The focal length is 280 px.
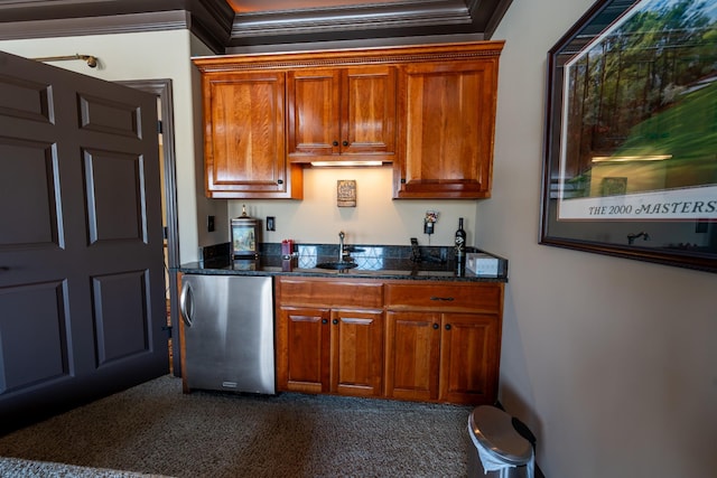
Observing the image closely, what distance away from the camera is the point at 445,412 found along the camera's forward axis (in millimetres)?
1886

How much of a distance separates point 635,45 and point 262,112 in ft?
6.80

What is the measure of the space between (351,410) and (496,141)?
208 cm

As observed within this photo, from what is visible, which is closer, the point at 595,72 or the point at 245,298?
the point at 595,72

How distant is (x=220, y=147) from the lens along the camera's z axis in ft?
7.27

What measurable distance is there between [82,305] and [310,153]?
187cm

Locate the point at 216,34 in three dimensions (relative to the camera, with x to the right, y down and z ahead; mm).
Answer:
(-1154, -1670, 2281)

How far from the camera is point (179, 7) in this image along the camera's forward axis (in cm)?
200

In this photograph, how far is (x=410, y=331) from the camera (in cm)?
185

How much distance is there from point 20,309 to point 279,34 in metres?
2.61

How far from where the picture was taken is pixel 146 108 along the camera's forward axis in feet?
6.91

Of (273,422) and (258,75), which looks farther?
(258,75)

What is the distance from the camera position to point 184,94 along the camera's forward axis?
83.7 inches

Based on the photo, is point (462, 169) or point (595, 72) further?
point (462, 169)

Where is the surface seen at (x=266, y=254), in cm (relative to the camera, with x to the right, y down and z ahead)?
(-86, 15, 260)

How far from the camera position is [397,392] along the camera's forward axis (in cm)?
187

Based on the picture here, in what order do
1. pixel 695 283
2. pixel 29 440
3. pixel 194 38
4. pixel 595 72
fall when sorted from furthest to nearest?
pixel 194 38
pixel 29 440
pixel 595 72
pixel 695 283

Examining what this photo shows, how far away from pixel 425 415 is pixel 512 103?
2062mm

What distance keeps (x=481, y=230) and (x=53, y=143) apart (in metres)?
2.99

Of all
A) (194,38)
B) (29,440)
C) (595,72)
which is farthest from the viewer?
(194,38)

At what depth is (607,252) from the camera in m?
0.92

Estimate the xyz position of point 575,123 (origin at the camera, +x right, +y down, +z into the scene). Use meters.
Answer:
(0.87, -0.46, 1.12)

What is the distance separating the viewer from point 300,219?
102 inches
